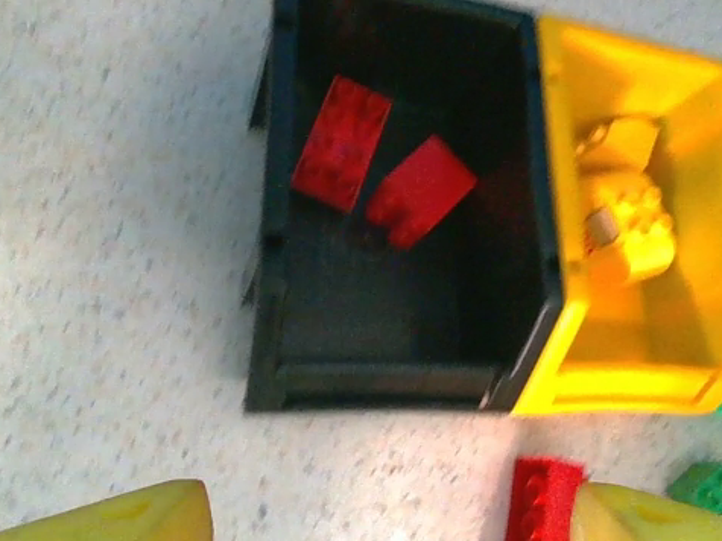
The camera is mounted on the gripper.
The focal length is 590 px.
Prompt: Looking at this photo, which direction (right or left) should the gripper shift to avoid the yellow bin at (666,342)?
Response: left

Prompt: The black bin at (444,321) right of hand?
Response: Yes

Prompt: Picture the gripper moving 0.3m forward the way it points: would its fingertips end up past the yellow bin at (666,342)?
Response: Yes

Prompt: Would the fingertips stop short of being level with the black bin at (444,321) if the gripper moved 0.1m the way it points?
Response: Yes

